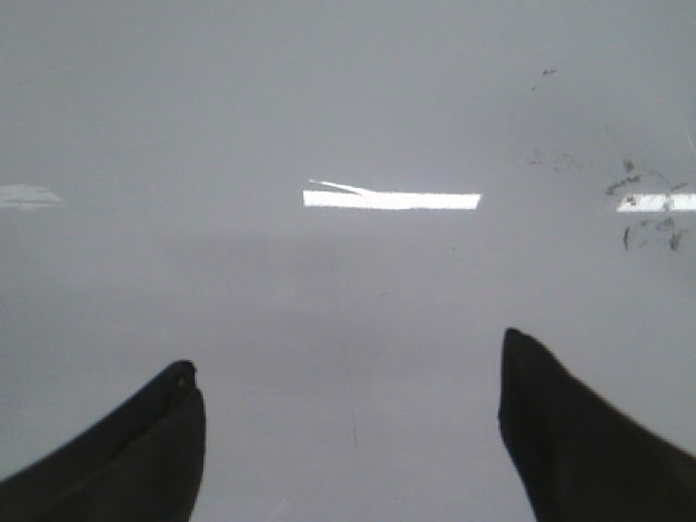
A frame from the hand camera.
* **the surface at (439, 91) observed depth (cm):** 34.8
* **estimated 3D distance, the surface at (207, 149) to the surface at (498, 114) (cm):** 19.0
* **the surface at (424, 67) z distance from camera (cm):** 34.6
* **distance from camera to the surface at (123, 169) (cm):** 34.7
